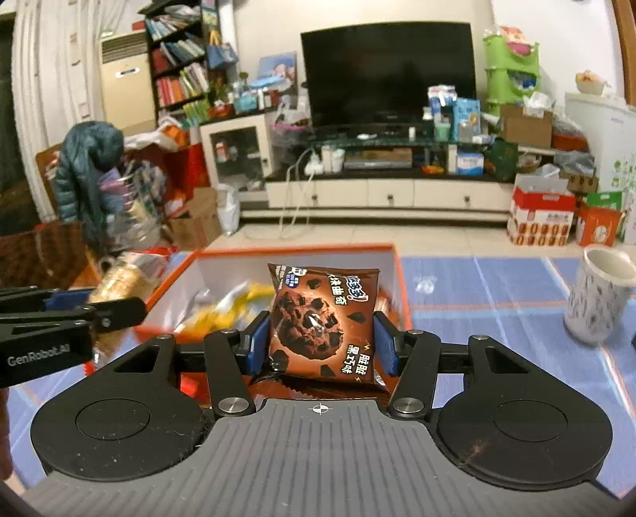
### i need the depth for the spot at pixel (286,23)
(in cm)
171.8 centimeters from the camera.

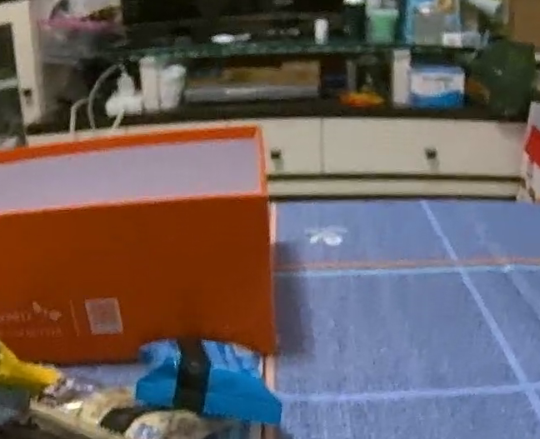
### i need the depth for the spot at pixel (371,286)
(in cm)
45.4 centimeters from the camera.

